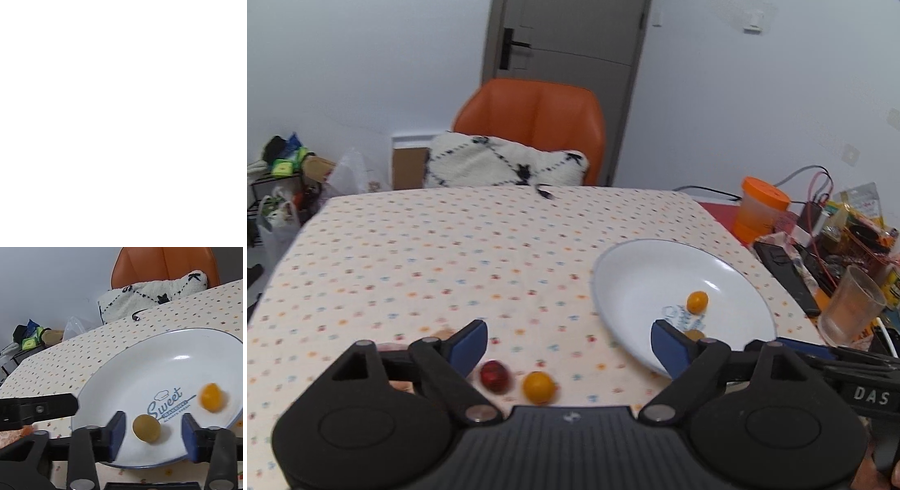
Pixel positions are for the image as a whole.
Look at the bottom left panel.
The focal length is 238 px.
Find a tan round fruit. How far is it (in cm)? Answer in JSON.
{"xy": [146, 427], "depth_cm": 22.1}
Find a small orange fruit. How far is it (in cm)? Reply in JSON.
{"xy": [210, 401], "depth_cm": 22.3}
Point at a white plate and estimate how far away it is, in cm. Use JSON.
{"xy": [170, 354], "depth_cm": 31.9}
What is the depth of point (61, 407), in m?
0.16
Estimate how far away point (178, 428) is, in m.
0.23
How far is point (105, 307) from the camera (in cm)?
96.1
